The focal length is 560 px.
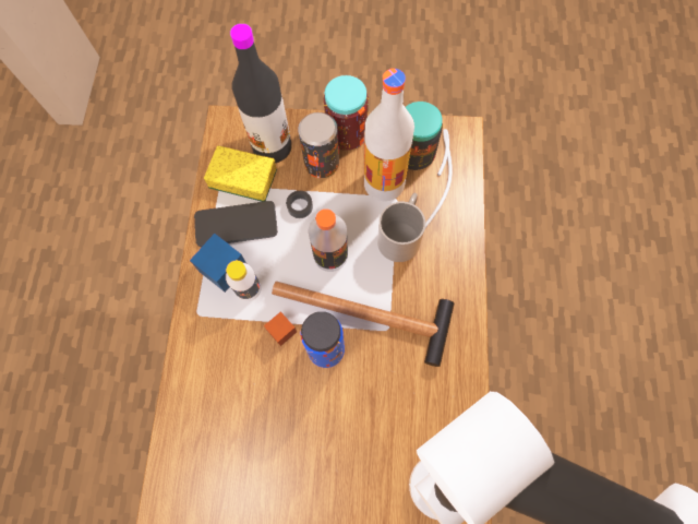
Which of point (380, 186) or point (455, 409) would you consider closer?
point (455, 409)

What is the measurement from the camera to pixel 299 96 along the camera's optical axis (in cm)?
219.1

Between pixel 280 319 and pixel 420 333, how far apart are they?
232 mm

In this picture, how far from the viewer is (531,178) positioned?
80.82 inches

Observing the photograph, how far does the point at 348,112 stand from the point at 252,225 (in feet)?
0.857

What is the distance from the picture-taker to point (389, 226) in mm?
1002

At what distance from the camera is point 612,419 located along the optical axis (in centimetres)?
176.0

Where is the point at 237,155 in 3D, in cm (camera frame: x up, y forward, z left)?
(19.5, 101.8, 20.5)

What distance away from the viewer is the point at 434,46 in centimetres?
226.3

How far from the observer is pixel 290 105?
2178 millimetres

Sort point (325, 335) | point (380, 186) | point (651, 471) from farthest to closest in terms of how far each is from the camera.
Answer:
point (651, 471), point (380, 186), point (325, 335)

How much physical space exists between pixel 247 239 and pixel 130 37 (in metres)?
1.738

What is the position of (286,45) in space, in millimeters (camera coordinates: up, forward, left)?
(886, 2277, 257)

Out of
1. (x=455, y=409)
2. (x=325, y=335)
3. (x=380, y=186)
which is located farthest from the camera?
(x=380, y=186)

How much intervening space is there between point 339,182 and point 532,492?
71.9 cm

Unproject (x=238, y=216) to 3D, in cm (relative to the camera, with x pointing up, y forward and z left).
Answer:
(8.2, 100.9, 20.1)

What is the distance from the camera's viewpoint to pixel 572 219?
1.994 m

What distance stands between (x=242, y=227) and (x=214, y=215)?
58 millimetres

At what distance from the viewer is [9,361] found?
1.854 meters

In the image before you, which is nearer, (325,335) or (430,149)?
(325,335)

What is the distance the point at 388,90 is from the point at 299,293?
1.204 ft

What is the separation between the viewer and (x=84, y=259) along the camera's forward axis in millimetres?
1973
